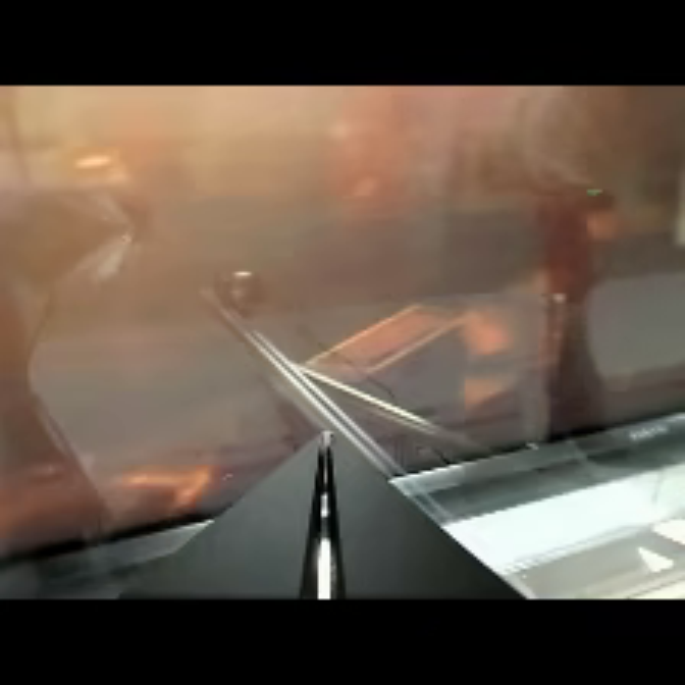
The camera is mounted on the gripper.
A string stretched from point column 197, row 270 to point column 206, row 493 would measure 4.1 in.
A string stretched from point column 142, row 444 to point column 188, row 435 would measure 0.8 in.
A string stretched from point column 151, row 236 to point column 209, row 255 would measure 1.0 in.
